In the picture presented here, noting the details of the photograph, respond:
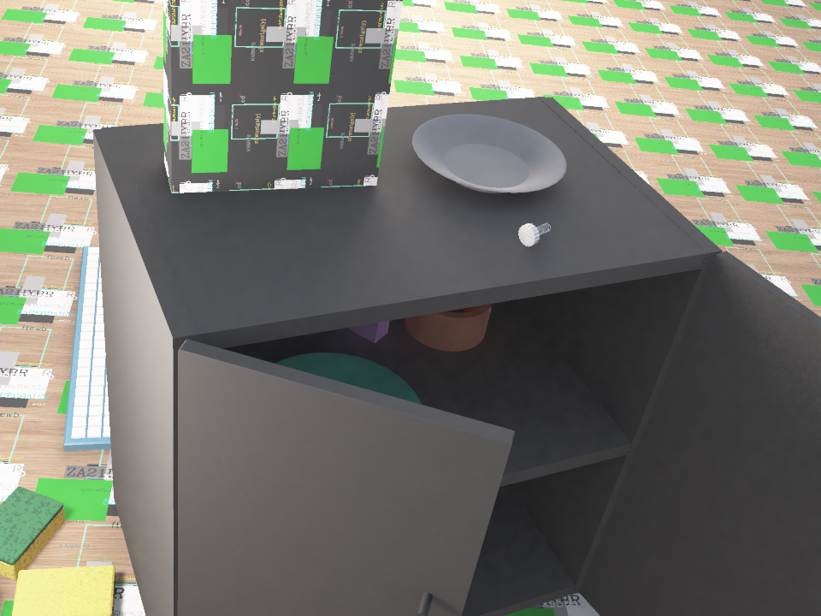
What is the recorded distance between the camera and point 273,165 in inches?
33.04

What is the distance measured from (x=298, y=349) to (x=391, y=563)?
36.3 centimetres

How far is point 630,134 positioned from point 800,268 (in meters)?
0.53

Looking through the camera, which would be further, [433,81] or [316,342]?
[433,81]

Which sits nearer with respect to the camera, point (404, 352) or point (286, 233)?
point (286, 233)

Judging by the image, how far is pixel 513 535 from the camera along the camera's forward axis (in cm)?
121.5

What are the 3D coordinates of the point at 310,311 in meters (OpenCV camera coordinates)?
(-0.074, 0.003, 0.729)

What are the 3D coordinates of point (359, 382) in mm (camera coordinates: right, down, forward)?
(-53, 77, 1021)

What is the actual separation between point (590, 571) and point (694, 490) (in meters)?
0.23

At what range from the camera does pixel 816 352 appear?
0.82 m

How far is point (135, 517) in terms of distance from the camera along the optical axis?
3.361 ft

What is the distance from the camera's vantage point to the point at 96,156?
0.90 m

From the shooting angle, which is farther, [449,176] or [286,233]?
[449,176]

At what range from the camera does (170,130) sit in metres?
0.80

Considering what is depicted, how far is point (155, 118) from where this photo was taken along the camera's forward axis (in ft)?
6.37

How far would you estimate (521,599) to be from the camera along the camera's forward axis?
1.14 m

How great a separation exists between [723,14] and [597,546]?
7.394 feet
